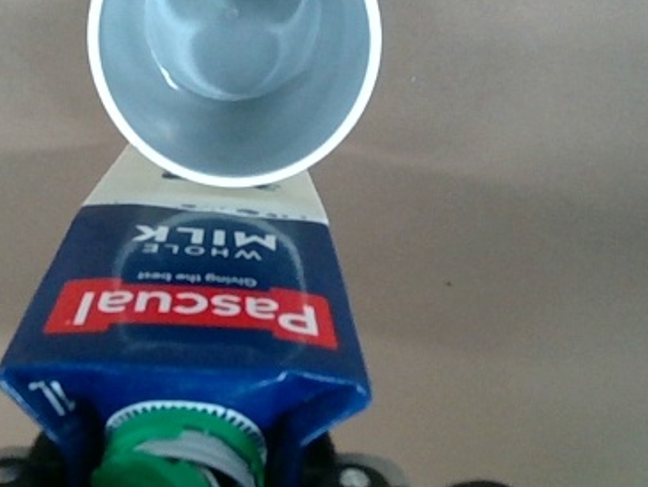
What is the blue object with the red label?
It is a carton of whole milk.
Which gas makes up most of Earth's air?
Nitrogen
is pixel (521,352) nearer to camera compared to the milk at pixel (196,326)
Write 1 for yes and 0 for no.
0
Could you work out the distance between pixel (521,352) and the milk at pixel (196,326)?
0.253 meters
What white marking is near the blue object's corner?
1L
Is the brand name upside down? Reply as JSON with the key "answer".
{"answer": "yes"}
